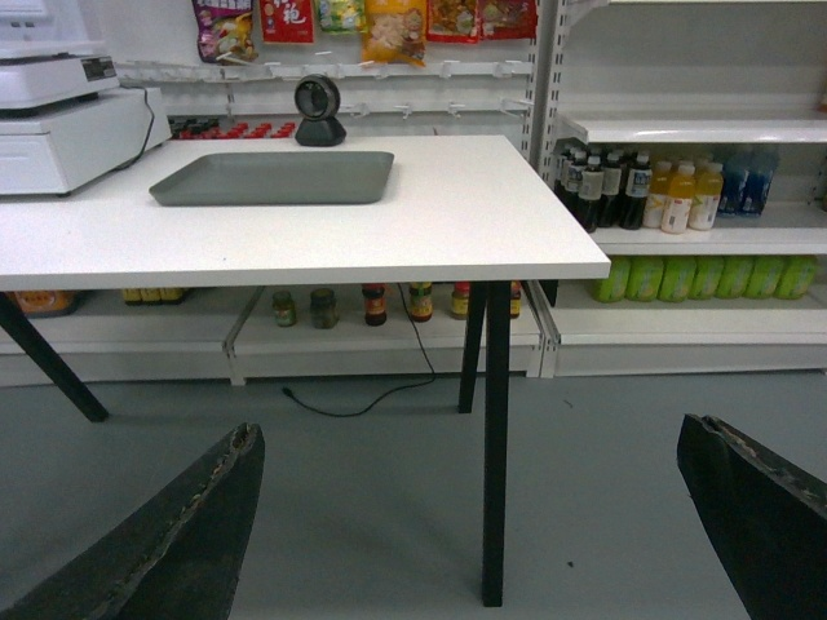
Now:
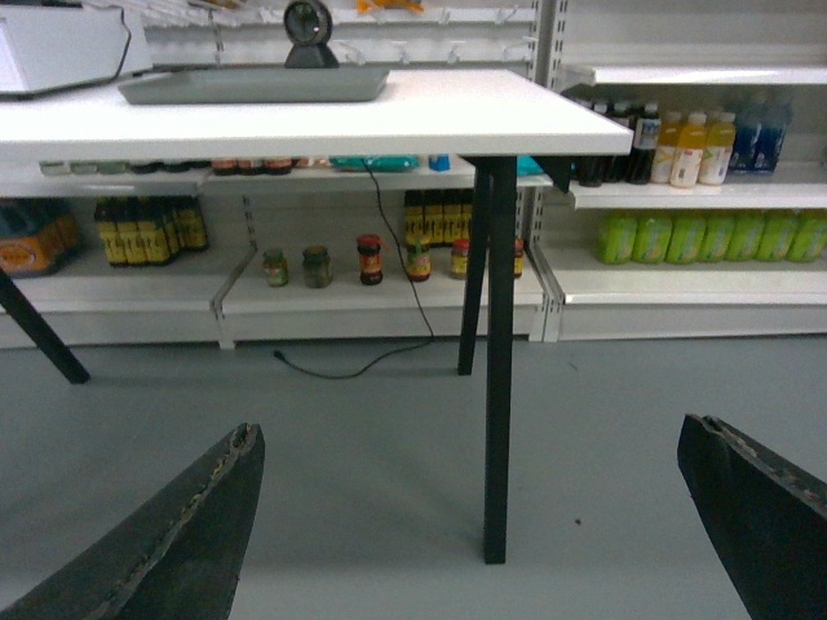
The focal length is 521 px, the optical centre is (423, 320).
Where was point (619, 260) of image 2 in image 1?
[613, 298]
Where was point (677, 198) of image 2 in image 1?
[668, 245]
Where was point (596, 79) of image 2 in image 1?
[589, 138]
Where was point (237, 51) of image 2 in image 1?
[247, 102]
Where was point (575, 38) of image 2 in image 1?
[570, 88]
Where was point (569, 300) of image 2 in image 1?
[564, 340]
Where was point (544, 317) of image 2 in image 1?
[541, 355]
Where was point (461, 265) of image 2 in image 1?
[462, 306]
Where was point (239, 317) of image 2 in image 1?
[250, 356]
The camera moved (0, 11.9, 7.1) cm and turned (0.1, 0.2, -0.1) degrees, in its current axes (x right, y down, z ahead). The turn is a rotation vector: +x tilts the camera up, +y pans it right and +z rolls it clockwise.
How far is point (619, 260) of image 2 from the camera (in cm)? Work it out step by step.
Match in image 1: (613, 298)
Lens distortion: small
Corrected for the turn = (613, 298) rotated by (-0.1, -0.2, 0.1) degrees = (611, 299)
Parallax in y = 299 - 260 = 39 px
Pixels from centre = 299 - 320 = -21 px
Depth = (focal length * move down - pixels from centre * move ahead) / parallax = (521 * 11.9 - (-21) * 7.1) / 39 = (6199.9 - (-149.1)) / 39 = 6349 / 39 = 162.8 cm
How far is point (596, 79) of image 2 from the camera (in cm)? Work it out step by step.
Match in image 1: (589, 138)
Lens distortion: small
Corrected for the turn = (589, 138) rotated by (-0.1, -0.2, 0.1) degrees = (587, 140)
Parallax in y = 140 - 79 = 61 px
Pixels from centre = 140 - 320 = -180 px
Depth = (focal length * move down - pixels from centre * move ahead) / parallax = (521 * 11.9 - (-180) * 7.1) / 61 = (6199.9 - (-1278)) / 61 = 7477.9 / 61 = 122.6 cm
